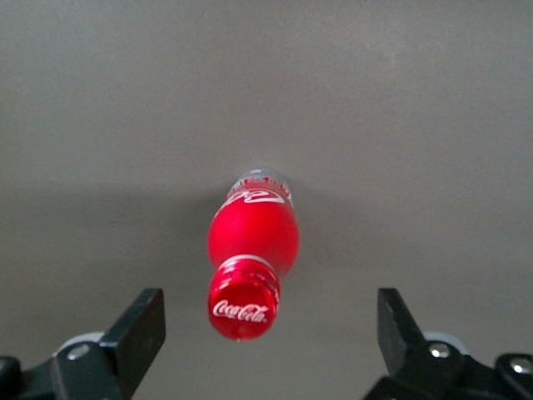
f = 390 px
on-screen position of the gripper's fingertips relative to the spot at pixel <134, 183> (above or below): Below.
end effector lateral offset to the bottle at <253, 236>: 0.3 inches left.
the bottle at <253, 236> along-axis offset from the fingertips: 0.9 inches.
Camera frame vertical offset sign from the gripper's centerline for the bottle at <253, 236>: Up.
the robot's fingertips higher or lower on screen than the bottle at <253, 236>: Lower.
